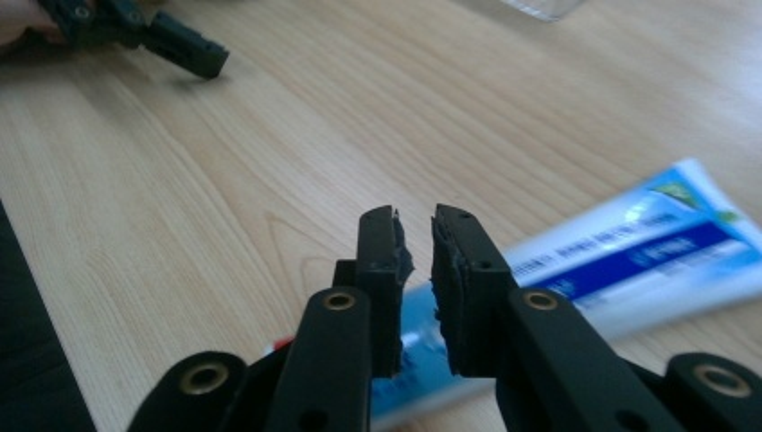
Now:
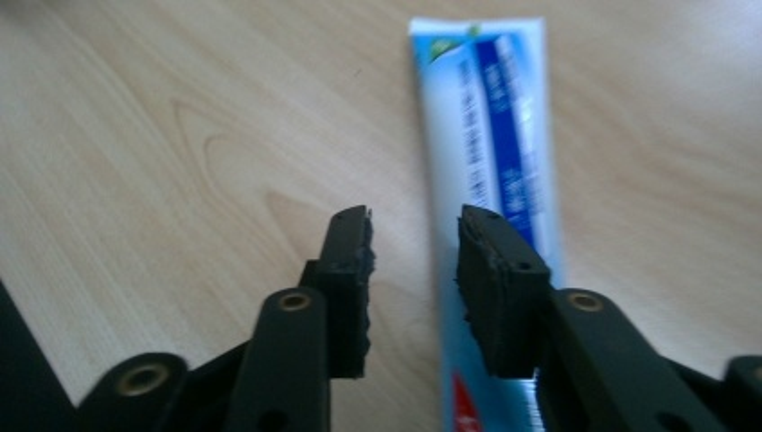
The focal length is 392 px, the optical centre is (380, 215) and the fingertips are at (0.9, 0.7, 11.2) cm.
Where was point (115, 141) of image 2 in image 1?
[209, 254]
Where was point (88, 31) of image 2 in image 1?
[185, 135]
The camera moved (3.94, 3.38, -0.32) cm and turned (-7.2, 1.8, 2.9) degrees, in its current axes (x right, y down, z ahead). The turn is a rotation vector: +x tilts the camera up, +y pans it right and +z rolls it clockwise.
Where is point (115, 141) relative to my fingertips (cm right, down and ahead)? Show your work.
Same point in image 1: (209, 254)
Lens distortion: small
With the camera's turn undone = (209, 254) rotated by (7.2, -1.8, -2.9) degrees = (196, 214)
Parallax in x = 196 - 115 = 81 px
Pixels from centre = 196 - 380 = -184 px
Depth = (focal length * move right - pixels from centre * move ahead) / parallax = (392 * 3.94 - (-184) * (-0.32)) / 81 = (1544.48 - 58.88) / 81 = 1485.6 / 81 = 18.3 cm
Right of the camera = (x - centre x) * depth / focal length = (115 - 380) * 18.3 / 392 = -12.4 cm
Down from the camera = (y - centre y) * depth / focal length = (141 - 215) * 18.3 / 392 = -3.5 cm
Offset = (right, down, depth) - fingertips = (-12.4, -3.5, 18.3) - (0.9, 0.7, 11.2) = (-13.3, -4.2, 7.1) cm
Between the fingers? no
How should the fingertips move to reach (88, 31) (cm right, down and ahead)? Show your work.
Same point in image 1: (185, 135)
Lens distortion: small
With the camera's turn undone = (185, 135) rotated by (7.2, -1.8, -2.9) degrees = (157, 91)
Parallax in x = 157 - 88 = 69 px
Pixels from centre = 157 - 380 = -223 px
Depth = (focal length * move right - pixels from centre * move ahead) / parallax = (392 * 3.94 - (-223) * (-0.32)) / 69 = (1544.48 - 71.36) / 69 = 1473.12 / 69 = 21.3 cm
Right of the camera: about -16.0 cm
Down from the camera: about -10.1 cm
Offset = (right, down, depth) - fingertips = (-16.0, -10.1, 21.3) - (0.9, 0.7, 11.2) = (-16.9, -10.8, 10.1) cm
Between the fingers? no
